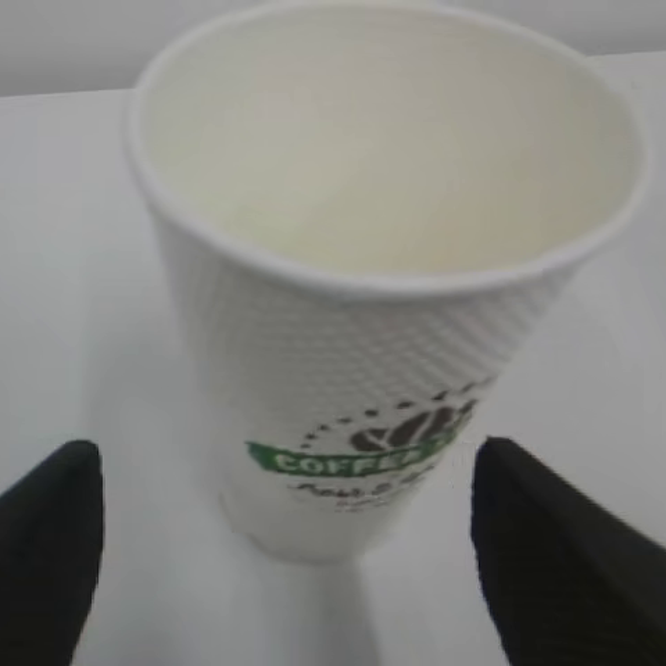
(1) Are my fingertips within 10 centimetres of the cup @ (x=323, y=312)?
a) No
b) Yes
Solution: b
